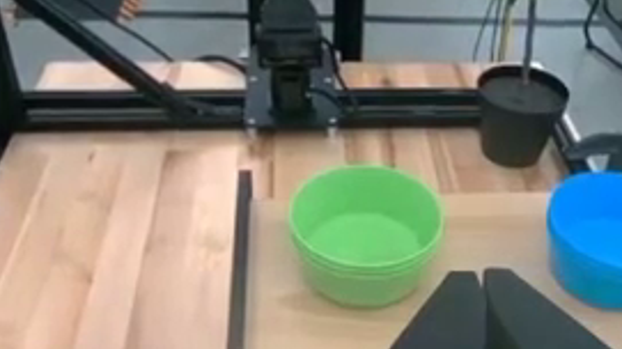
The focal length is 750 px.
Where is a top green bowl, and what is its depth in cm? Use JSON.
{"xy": [363, 207], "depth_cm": 63.0}
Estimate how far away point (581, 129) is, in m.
2.562
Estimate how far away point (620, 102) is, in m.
2.736
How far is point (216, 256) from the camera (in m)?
0.805
